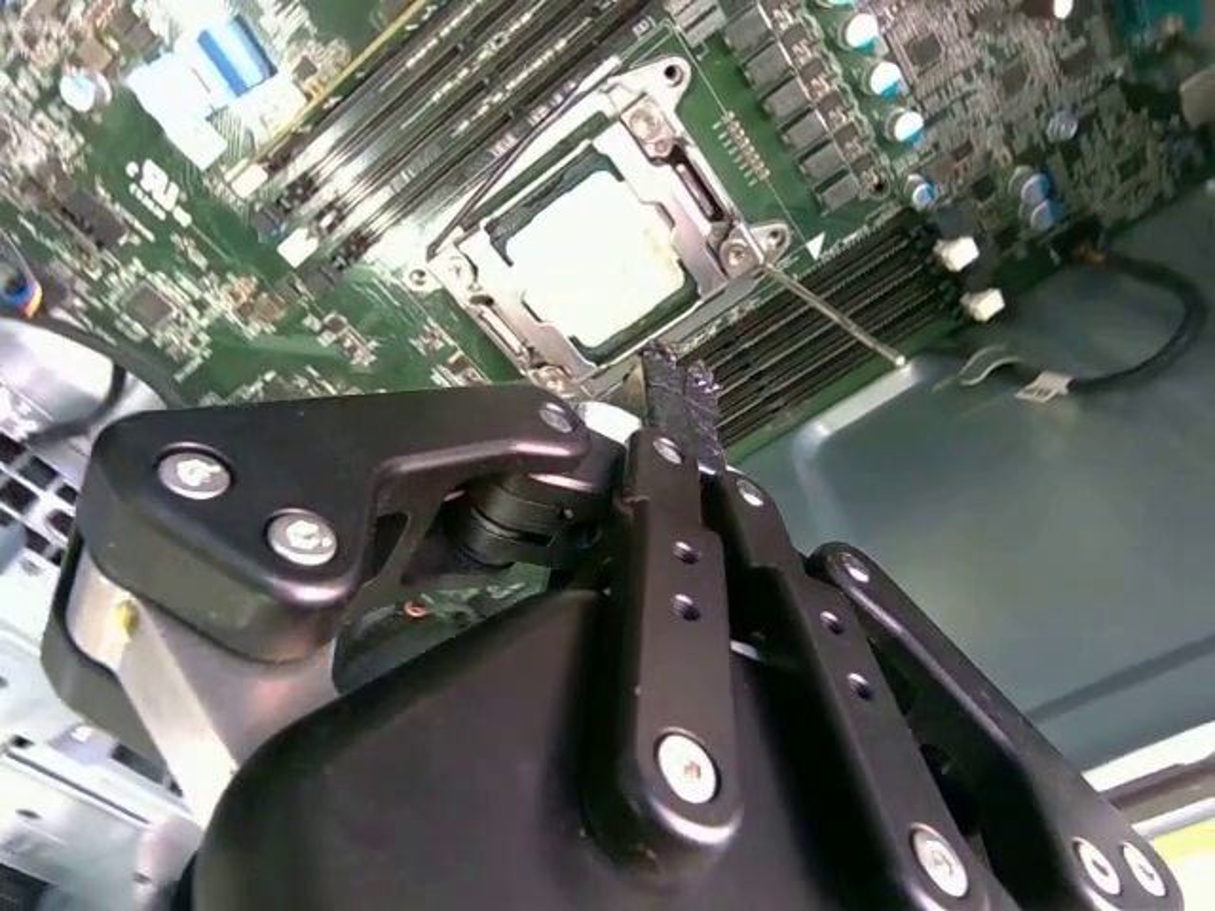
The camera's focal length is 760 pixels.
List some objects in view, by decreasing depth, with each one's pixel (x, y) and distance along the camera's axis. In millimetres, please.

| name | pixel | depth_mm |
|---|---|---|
| black cable | [128, 365] | 236 |
| cylindrical capacitor | [1041, 217] | 217 |
| cylindrical capacitor | [1031, 186] | 212 |
| cylindrical capacitor | [919, 190] | 212 |
| black memory slot | [390, 152] | 207 |
| cylindrical capacitor | [904, 126] | 203 |
| green motherboard | [257, 200] | 202 |
| black memory slot | [576, 57] | 197 |
| cylindrical capacitor | [82, 90] | 197 |
| cylindrical capacitor | [883, 78] | 196 |
| black memory slot | [433, 55] | 195 |
| cylindrical capacitor | [860, 31] | 190 |
| black cable | [1189, 329] | 185 |

